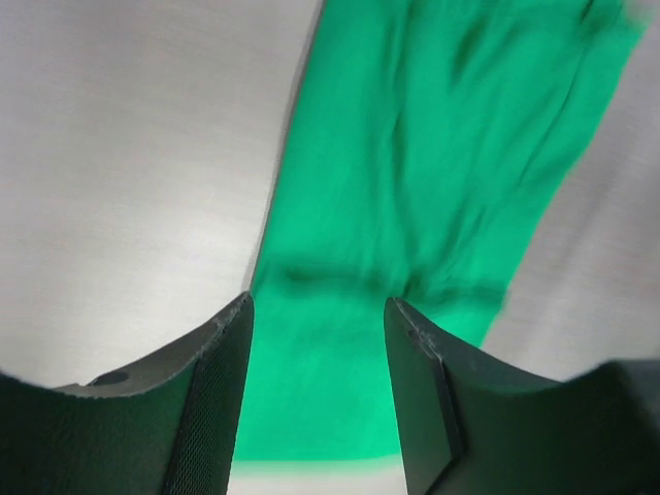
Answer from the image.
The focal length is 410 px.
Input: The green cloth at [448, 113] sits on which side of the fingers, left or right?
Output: Should be right.
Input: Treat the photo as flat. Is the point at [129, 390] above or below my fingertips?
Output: In the photo, the point at [129, 390] is below the fingertips.
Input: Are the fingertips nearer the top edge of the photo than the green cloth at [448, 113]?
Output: No.
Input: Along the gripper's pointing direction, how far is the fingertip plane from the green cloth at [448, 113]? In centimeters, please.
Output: 16.1 cm ahead.
